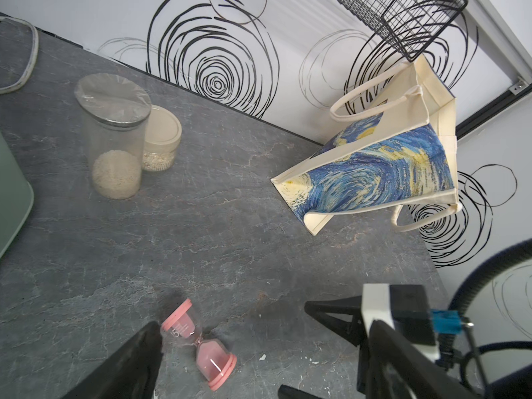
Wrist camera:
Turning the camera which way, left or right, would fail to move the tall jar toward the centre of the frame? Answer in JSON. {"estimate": "right"}
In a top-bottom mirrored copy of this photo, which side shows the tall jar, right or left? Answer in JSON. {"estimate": "left"}
